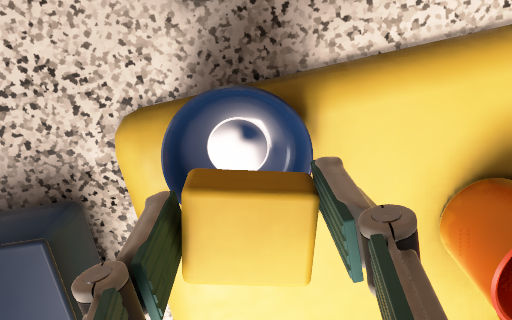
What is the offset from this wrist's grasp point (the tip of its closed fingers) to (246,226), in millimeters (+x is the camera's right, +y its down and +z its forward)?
(-1, 3, -7)

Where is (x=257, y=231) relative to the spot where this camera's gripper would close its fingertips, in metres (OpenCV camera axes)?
(0.004, 0.005, -0.007)

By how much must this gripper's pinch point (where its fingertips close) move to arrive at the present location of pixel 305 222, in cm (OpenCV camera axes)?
(2.3, 0.1, -0.7)

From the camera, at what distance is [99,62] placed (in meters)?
0.312

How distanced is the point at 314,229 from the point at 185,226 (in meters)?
0.052

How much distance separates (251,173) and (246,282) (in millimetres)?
46

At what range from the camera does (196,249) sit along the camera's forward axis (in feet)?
0.546

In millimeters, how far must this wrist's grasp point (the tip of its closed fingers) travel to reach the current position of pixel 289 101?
146

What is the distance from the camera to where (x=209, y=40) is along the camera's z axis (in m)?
0.308

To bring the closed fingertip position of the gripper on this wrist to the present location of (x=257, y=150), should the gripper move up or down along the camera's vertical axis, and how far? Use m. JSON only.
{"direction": "up", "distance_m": 0.031}

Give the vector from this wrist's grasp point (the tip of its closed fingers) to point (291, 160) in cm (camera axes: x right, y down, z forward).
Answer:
(2.9, -2.3, 12.3)

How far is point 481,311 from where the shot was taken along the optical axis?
361mm

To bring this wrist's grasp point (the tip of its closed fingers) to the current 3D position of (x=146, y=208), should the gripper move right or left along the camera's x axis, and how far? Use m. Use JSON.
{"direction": "left", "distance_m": 0.042}

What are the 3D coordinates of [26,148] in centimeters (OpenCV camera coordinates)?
(-18.5, -0.9, 33.2)

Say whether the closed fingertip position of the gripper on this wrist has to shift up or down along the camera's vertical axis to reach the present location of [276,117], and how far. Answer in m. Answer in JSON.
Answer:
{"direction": "up", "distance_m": 0.053}

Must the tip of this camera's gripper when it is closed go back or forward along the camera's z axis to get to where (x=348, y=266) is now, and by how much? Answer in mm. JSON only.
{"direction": "back", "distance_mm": 34}

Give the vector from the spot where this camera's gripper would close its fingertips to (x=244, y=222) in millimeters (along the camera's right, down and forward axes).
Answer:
(-1, 1, -8)

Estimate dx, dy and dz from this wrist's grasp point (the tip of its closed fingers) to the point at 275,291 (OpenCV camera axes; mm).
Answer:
(20, 87, 178)

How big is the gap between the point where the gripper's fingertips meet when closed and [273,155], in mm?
132
